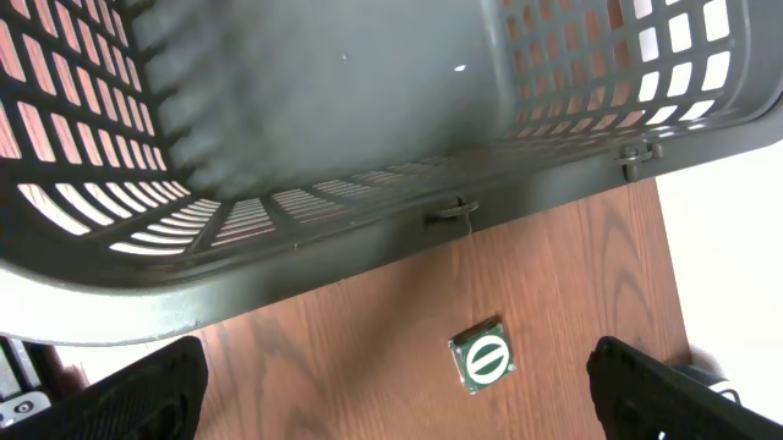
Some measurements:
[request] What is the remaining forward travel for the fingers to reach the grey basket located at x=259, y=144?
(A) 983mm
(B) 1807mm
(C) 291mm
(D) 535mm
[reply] (C)
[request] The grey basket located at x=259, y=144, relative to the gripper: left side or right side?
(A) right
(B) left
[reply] (B)
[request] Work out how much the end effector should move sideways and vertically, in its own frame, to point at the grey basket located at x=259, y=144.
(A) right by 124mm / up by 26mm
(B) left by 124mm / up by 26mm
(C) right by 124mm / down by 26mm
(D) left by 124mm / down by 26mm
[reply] (D)
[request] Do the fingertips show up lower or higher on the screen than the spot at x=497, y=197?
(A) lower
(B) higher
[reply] (A)
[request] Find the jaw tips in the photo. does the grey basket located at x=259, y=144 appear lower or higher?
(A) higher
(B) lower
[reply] (A)
